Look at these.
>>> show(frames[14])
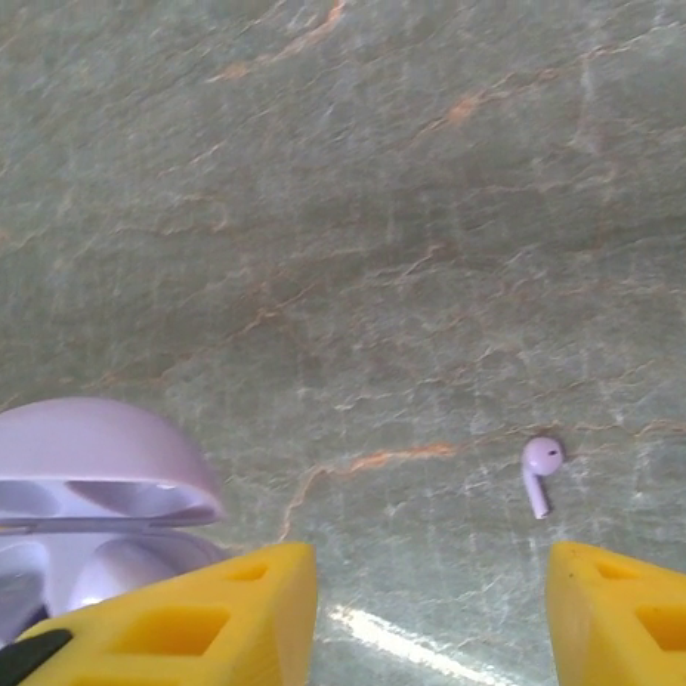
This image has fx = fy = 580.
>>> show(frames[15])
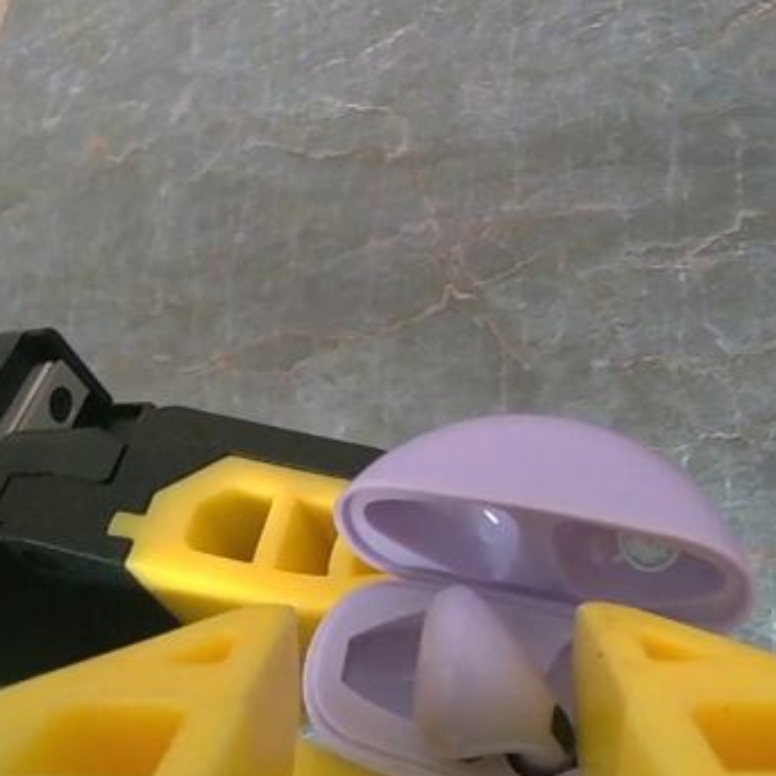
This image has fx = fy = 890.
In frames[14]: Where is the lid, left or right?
left

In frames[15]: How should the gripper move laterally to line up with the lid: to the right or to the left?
right

